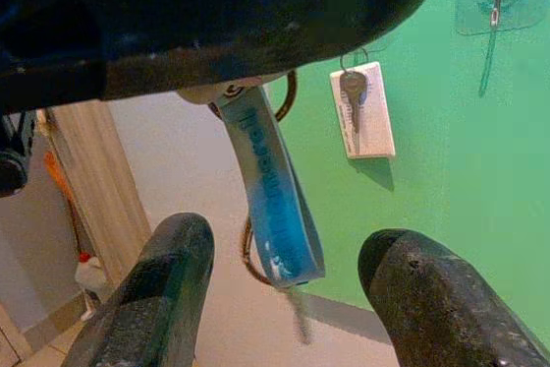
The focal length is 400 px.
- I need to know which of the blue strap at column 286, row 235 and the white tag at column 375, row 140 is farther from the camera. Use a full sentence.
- In this photo, of the blue strap at column 286, row 235 and the white tag at column 375, row 140, the more distant one is the white tag.
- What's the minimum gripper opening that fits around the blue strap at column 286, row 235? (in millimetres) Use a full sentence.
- The span of the blue strap at column 286, row 235 from edge to edge is 14 millimetres.
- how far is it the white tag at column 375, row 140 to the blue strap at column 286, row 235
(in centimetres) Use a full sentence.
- A straight line from the white tag at column 375, row 140 to the blue strap at column 286, row 235 would be 26.8 centimetres long.
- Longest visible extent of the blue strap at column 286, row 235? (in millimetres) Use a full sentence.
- Taking its longest dimension, the blue strap at column 286, row 235 measures about 51 millimetres.
